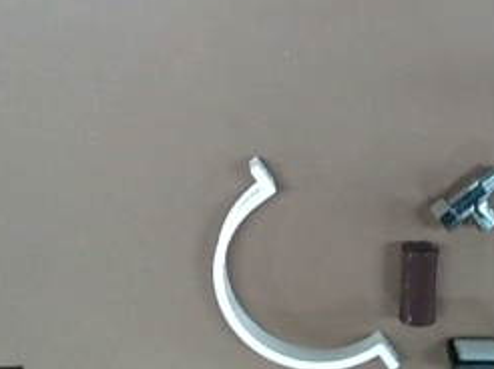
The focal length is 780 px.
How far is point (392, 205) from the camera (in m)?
0.612
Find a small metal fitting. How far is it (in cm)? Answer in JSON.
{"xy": [466, 203], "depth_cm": 59.2}
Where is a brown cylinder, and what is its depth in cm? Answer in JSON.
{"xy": [416, 301], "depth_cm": 60.2}
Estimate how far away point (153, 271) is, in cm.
62.0
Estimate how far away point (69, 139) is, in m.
0.600
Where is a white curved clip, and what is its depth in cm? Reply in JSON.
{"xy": [302, 357], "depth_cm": 61.8}
